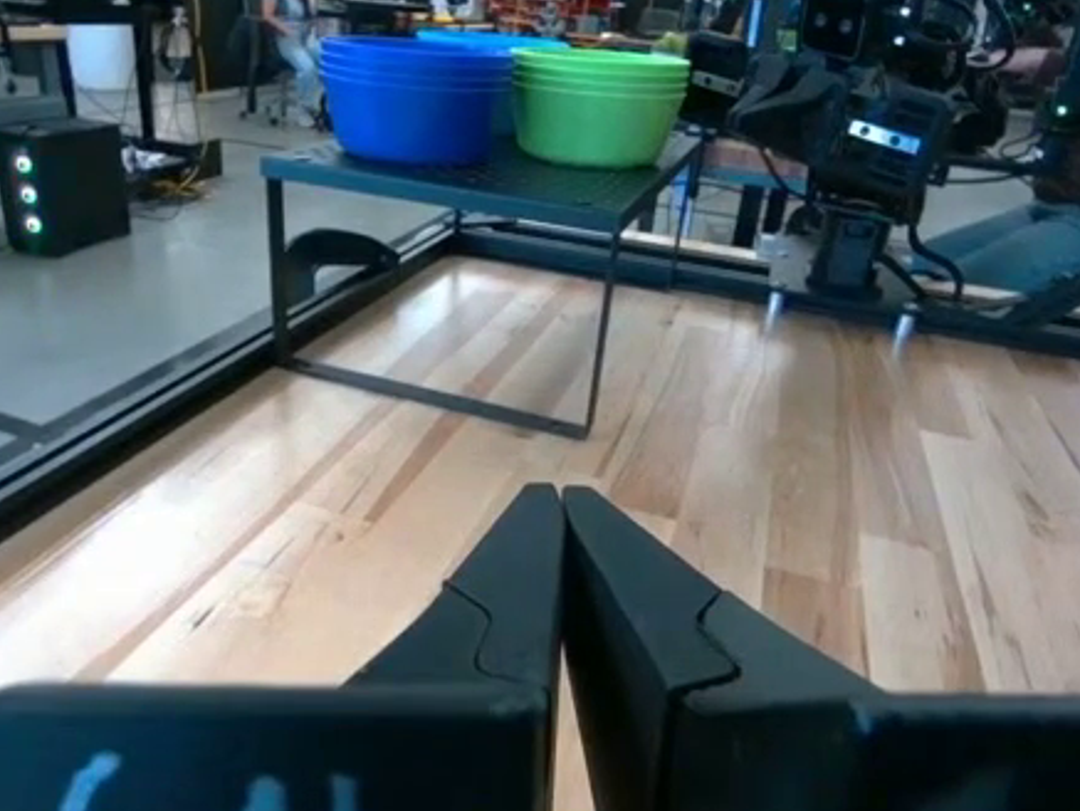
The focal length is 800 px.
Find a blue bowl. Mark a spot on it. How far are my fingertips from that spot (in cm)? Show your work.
Where the fingertips would meet: at (572, 534), depth ~ 11.0 cm
Blue bowl: at (401, 124), depth ~ 44.9 cm
Ahead = object depth - fingertip depth = 44.9 - 11.0 = 33.9 cm
Right of the fingertips ~ -6.4 cm
Down from the fingertips ~ -17.0 cm
Total distance = sqrt(ahead**2 + right**2 + down**2) = sqrt(33.9**2 + (-6.4)**2 + (-17.0)**2) = 38.5 cm
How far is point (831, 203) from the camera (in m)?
0.673
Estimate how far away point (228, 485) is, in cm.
40.5
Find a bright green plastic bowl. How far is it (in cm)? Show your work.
Location: (582, 127)
Opposite edges: (517, 123), (668, 133)
Size in pixels = sqrt((668 - 517)**2 + (133 - 123)**2) = 151 px
True size ~ 9.5 cm
Depth = focal length * true size / size in pixels = 800 * 9.5 / 151 = 50.3 cm
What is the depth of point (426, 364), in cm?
55.1
